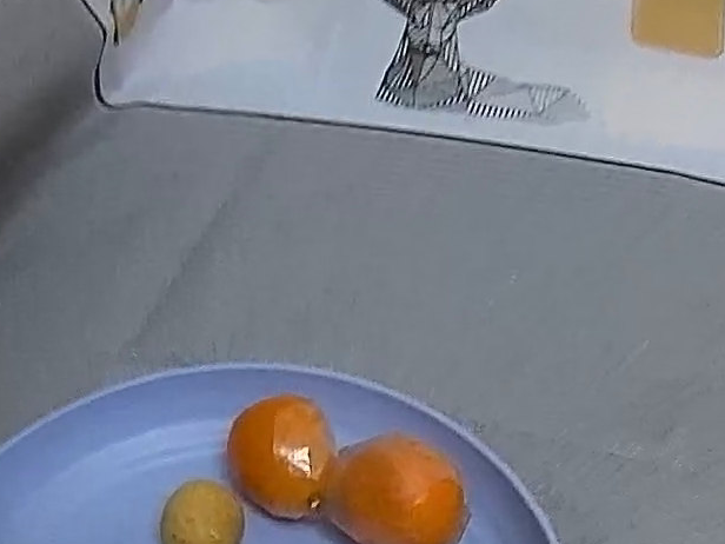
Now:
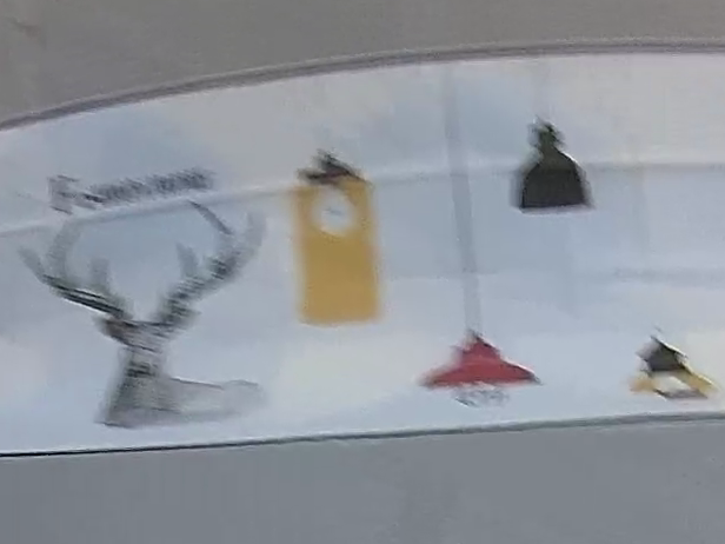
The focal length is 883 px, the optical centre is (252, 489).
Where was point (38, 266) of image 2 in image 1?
out of view
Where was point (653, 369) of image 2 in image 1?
out of view
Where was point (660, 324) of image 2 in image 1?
out of view
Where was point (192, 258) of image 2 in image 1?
out of view
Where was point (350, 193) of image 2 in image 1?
out of view
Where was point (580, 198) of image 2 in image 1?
out of view
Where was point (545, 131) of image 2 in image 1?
out of view
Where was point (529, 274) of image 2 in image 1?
out of view
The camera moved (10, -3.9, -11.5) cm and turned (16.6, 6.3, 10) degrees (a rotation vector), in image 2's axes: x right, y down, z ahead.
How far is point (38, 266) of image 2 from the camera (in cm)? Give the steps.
Same point in image 1: out of view, so can't triangulate
Depth by eye ~ 70.0 cm
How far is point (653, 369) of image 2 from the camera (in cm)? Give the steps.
Same point in image 1: out of view, so can't triangulate
Depth by eye ~ 57.1 cm
